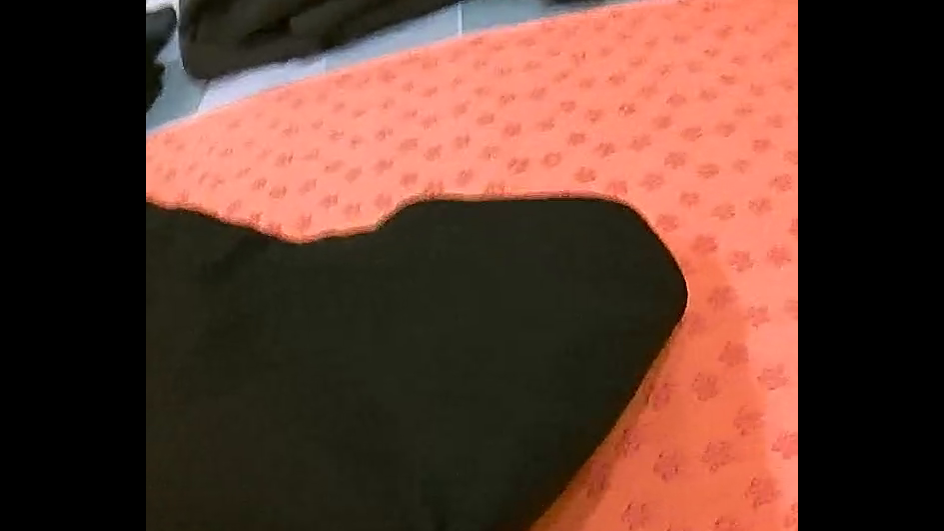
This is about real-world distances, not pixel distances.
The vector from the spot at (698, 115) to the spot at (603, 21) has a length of 112 millimeters.
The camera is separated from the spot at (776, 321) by 280 millimeters.
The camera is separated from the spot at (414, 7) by 493 millimeters.
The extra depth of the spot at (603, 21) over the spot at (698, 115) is 76 millimeters.
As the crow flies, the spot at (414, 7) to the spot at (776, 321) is 333 millimeters.
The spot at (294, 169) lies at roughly 423 millimeters from the camera.
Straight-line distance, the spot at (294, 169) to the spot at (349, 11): 129 millimeters.
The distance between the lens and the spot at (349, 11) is 478 millimeters.
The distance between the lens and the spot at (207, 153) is 463 millimeters.
